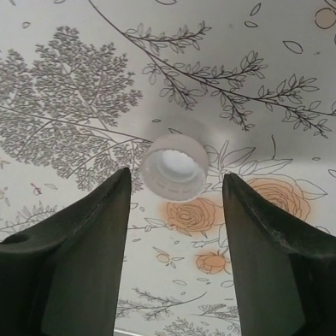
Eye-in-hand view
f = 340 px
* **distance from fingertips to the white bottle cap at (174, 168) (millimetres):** 8
